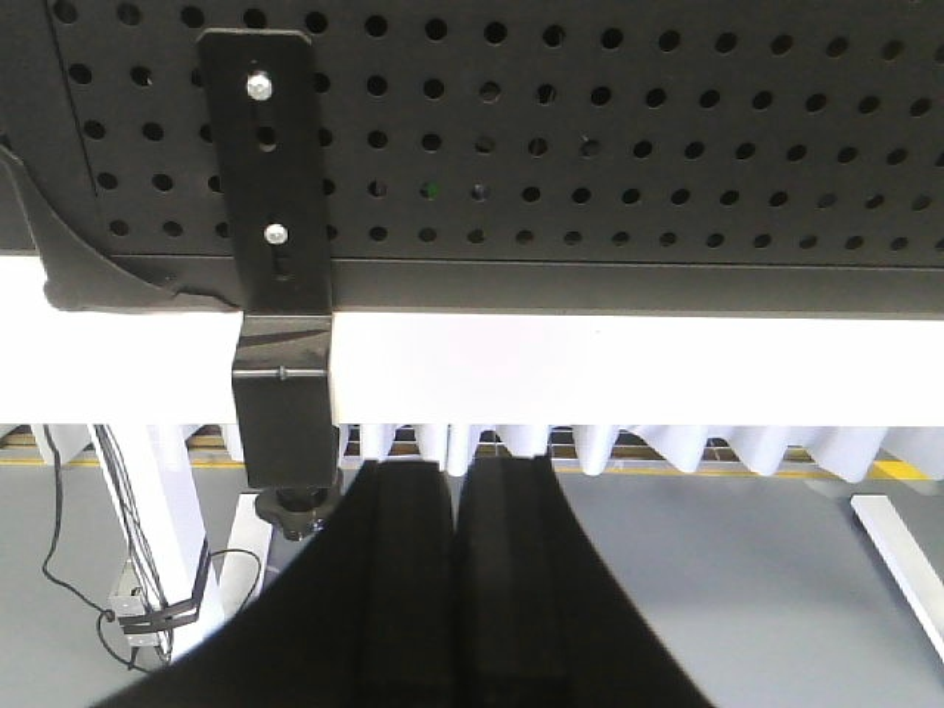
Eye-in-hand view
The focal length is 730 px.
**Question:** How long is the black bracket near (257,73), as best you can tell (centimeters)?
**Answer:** 14.9 centimetres

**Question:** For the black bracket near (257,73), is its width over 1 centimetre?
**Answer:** Yes

